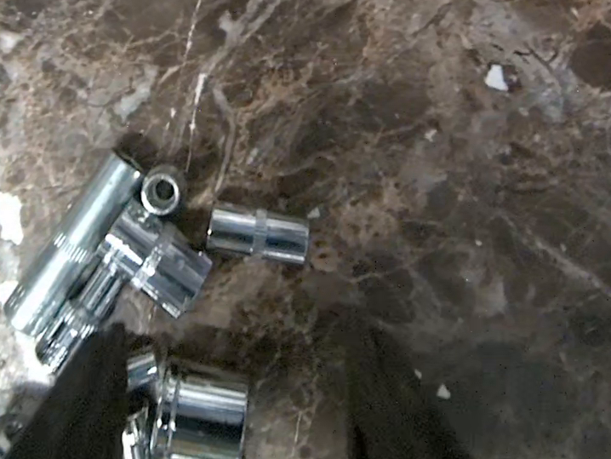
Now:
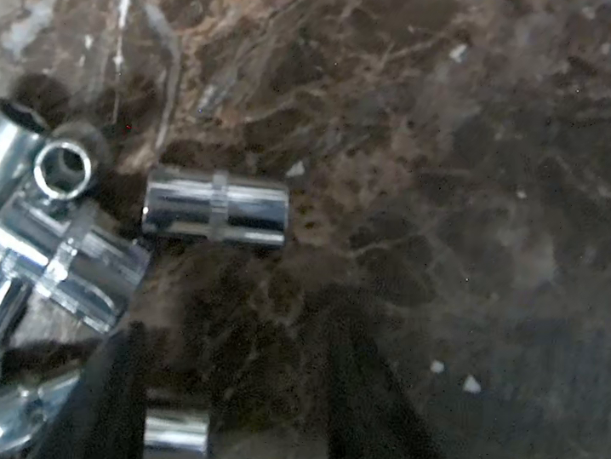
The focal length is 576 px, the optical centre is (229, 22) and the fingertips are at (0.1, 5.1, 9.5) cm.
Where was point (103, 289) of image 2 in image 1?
[178, 284]
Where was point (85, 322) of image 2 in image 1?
[163, 307]
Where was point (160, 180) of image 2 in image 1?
[219, 211]
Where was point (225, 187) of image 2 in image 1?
[265, 220]
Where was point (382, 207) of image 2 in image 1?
[376, 245]
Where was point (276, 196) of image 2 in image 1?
[301, 228]
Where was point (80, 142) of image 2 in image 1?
[171, 176]
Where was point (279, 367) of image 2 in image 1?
[298, 366]
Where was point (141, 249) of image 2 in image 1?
[205, 258]
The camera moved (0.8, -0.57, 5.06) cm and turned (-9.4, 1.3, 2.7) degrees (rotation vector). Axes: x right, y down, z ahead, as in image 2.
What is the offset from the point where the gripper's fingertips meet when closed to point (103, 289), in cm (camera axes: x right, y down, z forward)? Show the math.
Same point in image 1: (178, 284)
Lens distortion: small
Without the rotation = (178, 284) rotated by (9.4, -1.3, -2.7) degrees = (178, 180)
Disparity in y = 180 - 289 = -109 px
Pixels from centre = 180 - 22 = 158 px
Depth = (focal length * move down - pixels from centre * move ahead) / disparity = (576 * (-0.57) - 158 * 5.06) / (-109) = (-328.32 - 799.48) / (-109) = -1127.8 / (-109) = 10.3 cm
Right of the camera: about -2.3 cm
Down from the camera: about 4.5 cm
From the fingertips = (right, down, depth) - fingertips = (-2.3, 4.5, 10.3) - (0.1, 5.1, 9.5) = (-2.4, -0.6, 0.8) cm
Between the fingers? maybe
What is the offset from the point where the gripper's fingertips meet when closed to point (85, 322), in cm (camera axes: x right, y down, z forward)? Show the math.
Same point in image 1: (163, 307)
Lens distortion: small
Without the rotation = (163, 307) rotated by (9.4, -1.3, -2.7) degrees = (165, 201)
Disparity in y = 201 - 322 = -121 px
Pixels from centre = 201 - 22 = 179 px
Depth = (focal length * move down - pixels from centre * move ahead) / disparity = (576 * (-0.57) - 179 * 5.06) / (-121) = (-328.32 - 905.74) / (-121) = -1234.06 / (-121) = 10.2 cm
Right of the camera: about -2.6 cm
Down from the camera: about 5.0 cm
From the fingertips = (right, down, depth) - fingertips = (-2.6, 5.0, 10.2) - (0.1, 5.1, 9.5) = (-2.7, -0.1, 0.7) cm
Between the fingers? maybe
